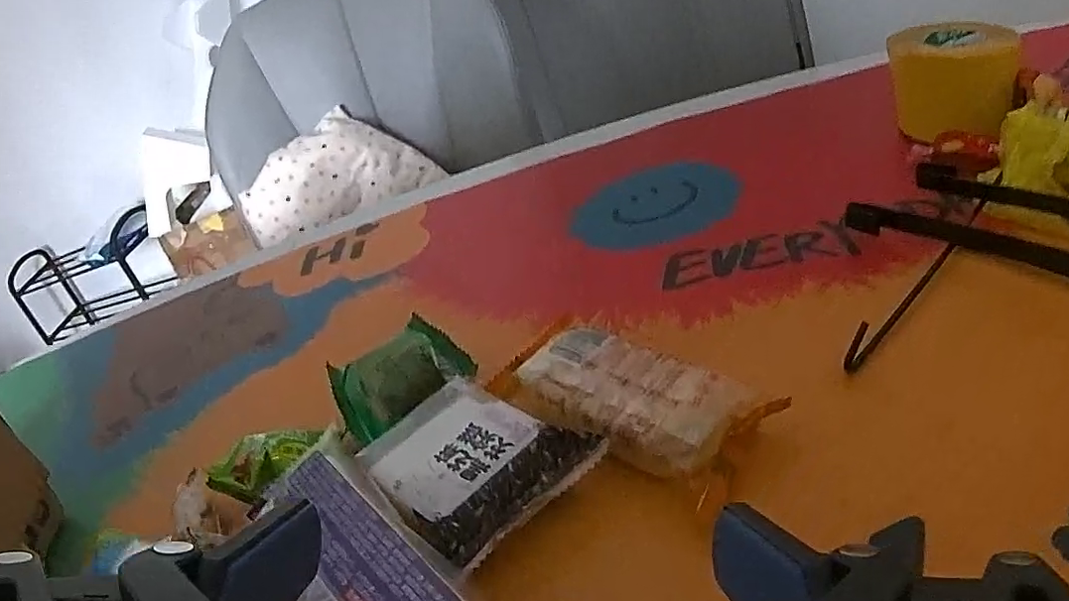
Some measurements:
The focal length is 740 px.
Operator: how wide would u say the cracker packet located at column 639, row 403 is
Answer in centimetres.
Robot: roughly 3.9 cm
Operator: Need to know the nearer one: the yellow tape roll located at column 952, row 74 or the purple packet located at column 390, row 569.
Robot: the purple packet
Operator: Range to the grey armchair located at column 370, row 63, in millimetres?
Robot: roughly 1027 mm
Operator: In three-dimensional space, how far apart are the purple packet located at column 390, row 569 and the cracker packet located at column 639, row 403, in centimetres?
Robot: roughly 9.7 cm
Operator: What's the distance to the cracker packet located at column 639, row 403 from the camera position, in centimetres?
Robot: roughly 24.1 cm
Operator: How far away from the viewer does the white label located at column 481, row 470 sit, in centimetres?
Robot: roughly 23.1 cm
